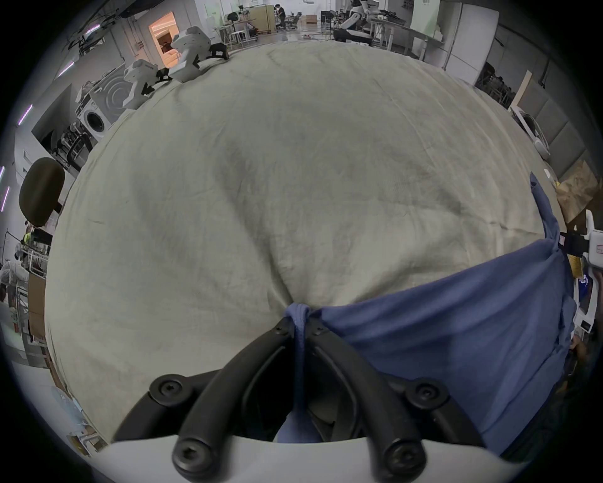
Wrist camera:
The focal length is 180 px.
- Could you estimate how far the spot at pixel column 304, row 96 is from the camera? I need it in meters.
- 0.19 m
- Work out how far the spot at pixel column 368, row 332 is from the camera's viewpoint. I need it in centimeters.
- 10 cm
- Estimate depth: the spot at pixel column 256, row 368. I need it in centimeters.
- 6 cm
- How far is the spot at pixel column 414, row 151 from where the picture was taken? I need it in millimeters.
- 153 mm
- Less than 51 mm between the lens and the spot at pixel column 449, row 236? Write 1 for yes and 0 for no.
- 0
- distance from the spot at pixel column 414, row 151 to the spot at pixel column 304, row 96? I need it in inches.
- 6 in
